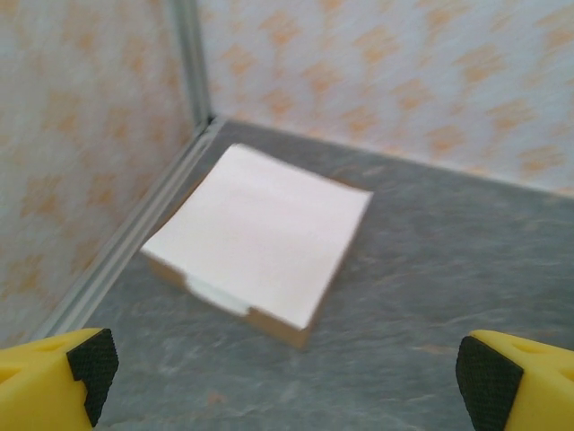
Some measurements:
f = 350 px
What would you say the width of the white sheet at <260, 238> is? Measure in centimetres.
Around 20.1 centimetres
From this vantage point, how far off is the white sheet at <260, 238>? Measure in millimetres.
Around 407 millimetres
